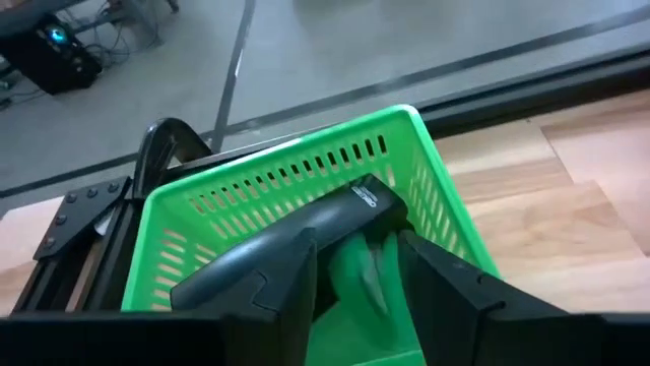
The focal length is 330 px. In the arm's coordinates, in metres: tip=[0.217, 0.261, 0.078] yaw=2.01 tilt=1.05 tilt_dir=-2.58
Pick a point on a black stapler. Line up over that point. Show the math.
Black stapler: at (340, 216)
Going straight down, the gripper lands at: (369, 280)
Gap right in the picture ≈ -0.008 m
Gap up in the picture ≈ 0.025 m
Picture right, in the arm's axes = (cos(yaw), sin(yaw)) = (cos(2.01), sin(2.01)) = (-0.425, 0.905)
Picture up, in the arm's axes = (-sin(yaw), cos(yaw)) = (-0.905, -0.425)
Move = gap right × picture right + gap up × picture up = -0.008 × (-0.425, 0.905) + 0.025 × (-0.905, -0.425) = (-0.019, -0.018) m
New position = tip + move = (0.217, 0.261) + (-0.019, -0.018) = (0.198, 0.243) m
Length of the move = √((-0.019)² + (-0.018)²) = 0.026 m
Lined up before the move (within 0.02 m)? 0.026 ≥ 0.02, so no
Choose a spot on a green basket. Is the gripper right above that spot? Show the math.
Green basket: at (304, 174)
Going straight down, the gripper lands at: (369, 280)
Gap right in the picture ≈ -0.028 m
Gap up in the picture ≈ 0.057 m
Picture right, in the arm's axes = (cos(yaw), sin(yaw)) = (cos(2.01), sin(2.01)) = (-0.425, 0.905)
Picture up, in the arm's axes = (-sin(yaw), cos(yaw)) = (-0.905, -0.425)
Move = gap right × picture right + gap up × picture up = -0.028 × (-0.425, 0.905) + 0.057 × (-0.905, -0.425) = (-0.040, -0.050) m
New position = tip + move = (0.217, 0.261) + (-0.040, -0.050) = (0.177, 0.211) m
Length of the move = √((-0.040)² + (-0.050)²) = 0.064 m
Lined up (within 0.02 m)? 0.064 ≥ 0.02, so no
